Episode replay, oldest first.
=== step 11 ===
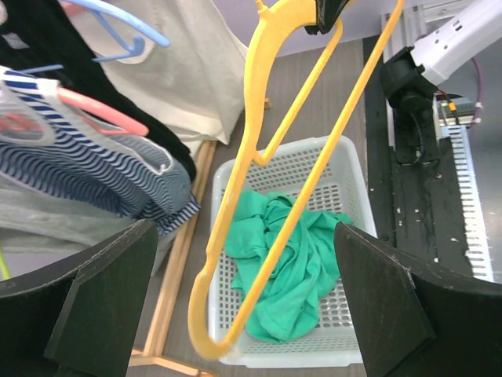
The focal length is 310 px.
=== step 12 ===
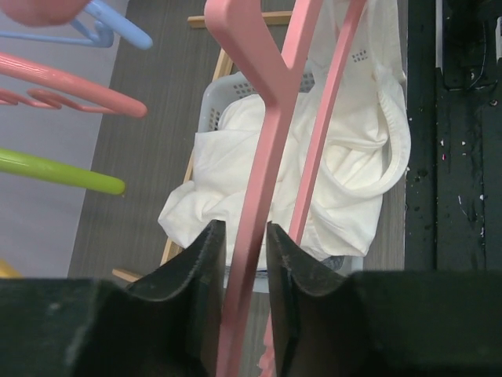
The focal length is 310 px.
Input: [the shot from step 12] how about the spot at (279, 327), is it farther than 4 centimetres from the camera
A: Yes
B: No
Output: A: Yes
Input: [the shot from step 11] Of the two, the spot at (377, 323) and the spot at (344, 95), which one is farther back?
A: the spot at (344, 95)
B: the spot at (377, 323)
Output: A: the spot at (344, 95)
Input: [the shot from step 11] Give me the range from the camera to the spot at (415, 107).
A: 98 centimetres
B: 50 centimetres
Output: B: 50 centimetres
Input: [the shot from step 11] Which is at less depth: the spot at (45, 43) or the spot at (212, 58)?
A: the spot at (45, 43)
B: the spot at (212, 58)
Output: A: the spot at (45, 43)
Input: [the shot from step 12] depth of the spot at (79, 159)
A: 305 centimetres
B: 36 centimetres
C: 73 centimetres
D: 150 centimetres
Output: C: 73 centimetres
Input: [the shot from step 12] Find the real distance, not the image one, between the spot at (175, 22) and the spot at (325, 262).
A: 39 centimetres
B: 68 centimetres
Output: B: 68 centimetres
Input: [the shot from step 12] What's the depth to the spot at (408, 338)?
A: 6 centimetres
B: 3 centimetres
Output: B: 3 centimetres
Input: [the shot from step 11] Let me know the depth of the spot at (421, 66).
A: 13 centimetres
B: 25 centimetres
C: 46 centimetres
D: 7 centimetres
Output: C: 46 centimetres
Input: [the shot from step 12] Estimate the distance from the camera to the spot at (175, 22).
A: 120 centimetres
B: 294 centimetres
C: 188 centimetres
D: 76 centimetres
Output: D: 76 centimetres
